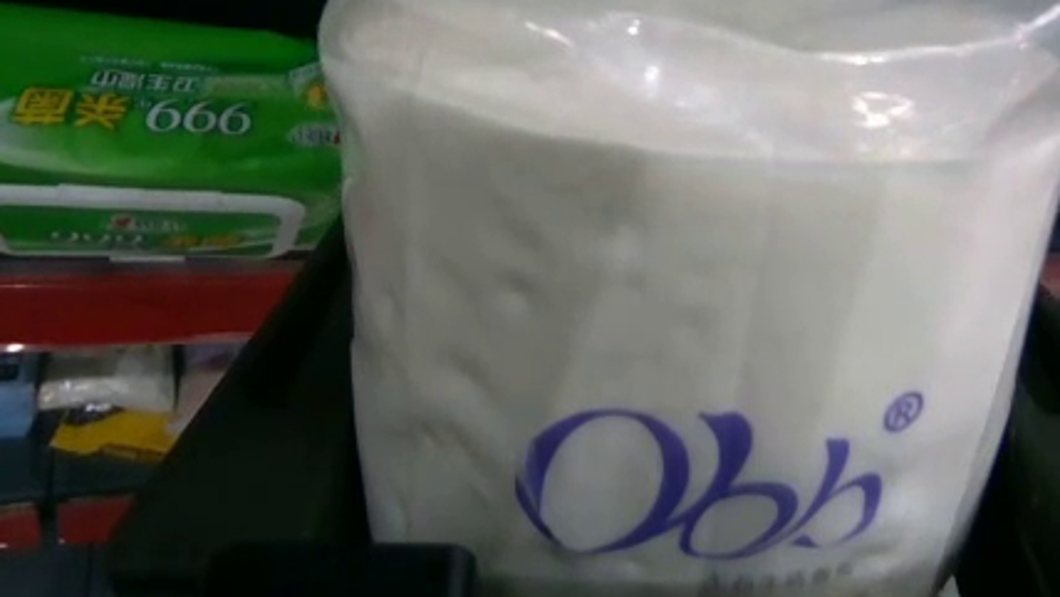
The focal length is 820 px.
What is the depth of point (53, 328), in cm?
36.3
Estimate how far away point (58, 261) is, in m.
0.344
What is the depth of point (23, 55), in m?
0.289
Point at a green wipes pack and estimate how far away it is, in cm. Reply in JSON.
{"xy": [35, 132], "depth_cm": 27.6}
